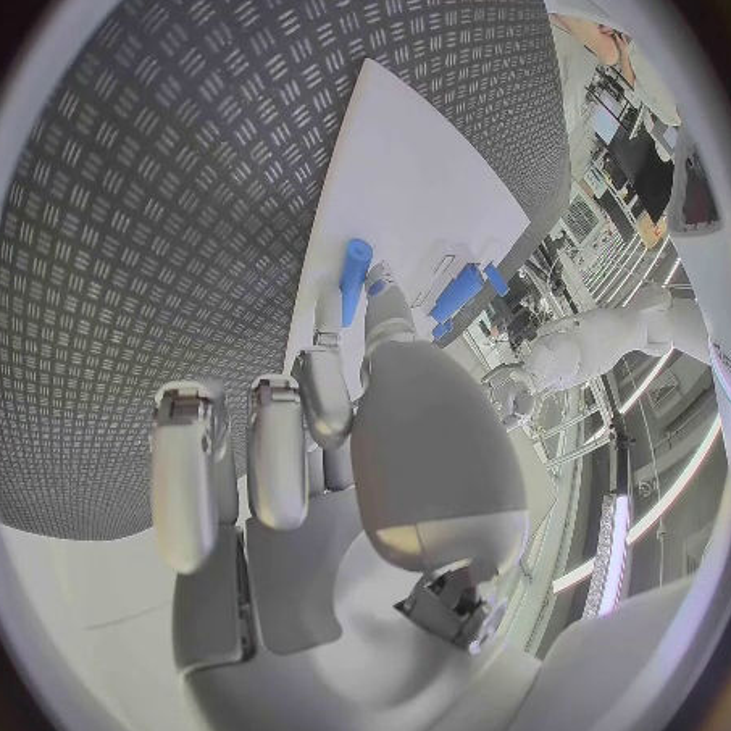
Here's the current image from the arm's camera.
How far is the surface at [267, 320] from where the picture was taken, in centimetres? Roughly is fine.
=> 12 centimetres
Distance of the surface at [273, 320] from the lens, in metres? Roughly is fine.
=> 0.12 metres
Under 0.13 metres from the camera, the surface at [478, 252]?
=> Nope
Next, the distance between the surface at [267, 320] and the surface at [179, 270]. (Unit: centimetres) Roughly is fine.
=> 6 centimetres
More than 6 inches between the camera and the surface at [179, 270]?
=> Nope
